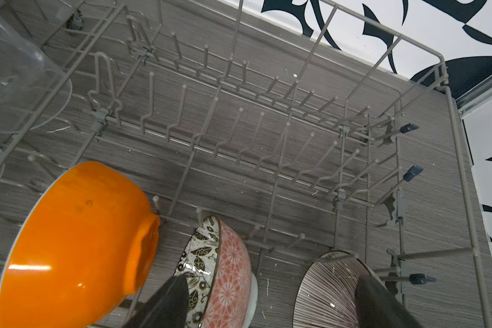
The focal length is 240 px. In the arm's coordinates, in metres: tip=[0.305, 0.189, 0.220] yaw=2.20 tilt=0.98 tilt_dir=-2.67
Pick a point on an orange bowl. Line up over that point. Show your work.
Orange bowl: at (74, 252)
Going straight down, the gripper lands at: (247, 288)
Offset right in the picture ~ -0.106 m
Offset up in the picture ~ 0.015 m
Picture right, in the arm's axes = (cos(yaw), sin(yaw)) = (cos(2.20), sin(2.20)) = (-0.589, 0.808)
Picture up, in the arm's axes = (-sin(yaw), cos(yaw)) = (-0.808, -0.589)
Move = offset right * picture right + offset up * picture up = -0.106 * (-0.589, 0.808) + 0.015 * (-0.808, -0.589) = (0.050, -0.094) m
New position = tip + move = (0.305, 0.189) + (0.050, -0.094) = (0.355, 0.095) m
Length of the move = sqrt(0.050**2 + (-0.094)**2) = 0.106 m
Lined up before moving (within 0.02 m)? 0.106 >= 0.02, so no
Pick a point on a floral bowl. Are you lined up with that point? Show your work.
Floral bowl: at (221, 279)
Going straight down, the gripper lands at: (247, 288)
Offset right in the picture ~ -0.021 m
Offset up in the picture ~ 0.005 m
Picture right, in the arm's axes = (cos(yaw), sin(yaw)) = (cos(2.20), sin(2.20)) = (-0.589, 0.808)
Picture up, in the arm's axes = (-sin(yaw), cos(yaw)) = (-0.808, -0.589)
Move = offset right * picture right + offset up * picture up = -0.021 * (-0.589, 0.808) + 0.005 * (-0.808, -0.589) = (0.008, -0.020) m
New position = tip + move = (0.305, 0.189) + (0.008, -0.020) = (0.313, 0.169) m
Length of the move = sqrt(0.008**2 + (-0.020)**2) = 0.022 m
Lined up (within 0.02 m)? 0.022 >= 0.02, so no
